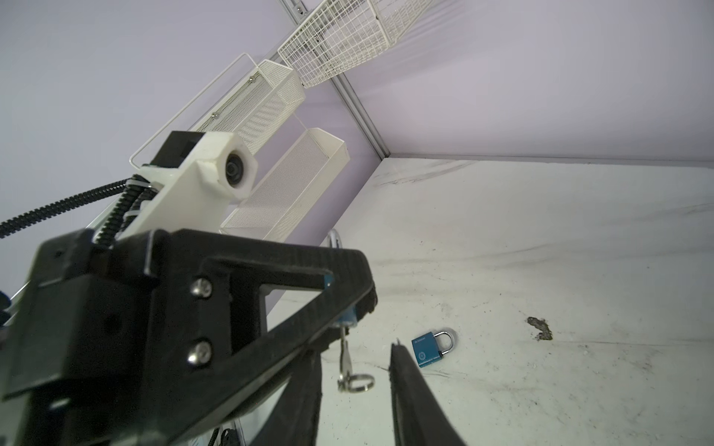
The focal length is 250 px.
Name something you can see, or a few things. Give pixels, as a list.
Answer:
- key (343, 353)
- ring (357, 382)

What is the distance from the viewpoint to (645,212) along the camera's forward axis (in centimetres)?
32.7

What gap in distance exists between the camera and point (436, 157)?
657mm

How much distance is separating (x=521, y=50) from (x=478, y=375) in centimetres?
44.4

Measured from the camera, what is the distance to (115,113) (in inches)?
18.38

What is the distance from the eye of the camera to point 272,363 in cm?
8.2

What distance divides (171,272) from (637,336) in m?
0.42

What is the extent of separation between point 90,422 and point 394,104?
0.69m

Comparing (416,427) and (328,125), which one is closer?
(416,427)

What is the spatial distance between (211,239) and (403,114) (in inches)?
25.45

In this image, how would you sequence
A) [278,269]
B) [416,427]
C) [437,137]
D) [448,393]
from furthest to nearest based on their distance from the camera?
[437,137] → [448,393] → [278,269] → [416,427]

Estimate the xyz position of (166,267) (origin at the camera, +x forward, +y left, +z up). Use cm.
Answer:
(9.1, 6.8, -1.7)

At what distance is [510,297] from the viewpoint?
35.9cm

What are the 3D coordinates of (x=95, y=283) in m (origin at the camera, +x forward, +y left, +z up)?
(0.076, 0.078, -0.019)

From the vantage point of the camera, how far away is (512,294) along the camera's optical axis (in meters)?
0.36

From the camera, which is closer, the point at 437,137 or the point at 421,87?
the point at 421,87

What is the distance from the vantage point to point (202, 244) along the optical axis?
9.8 centimetres

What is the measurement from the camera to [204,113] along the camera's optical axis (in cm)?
53.9
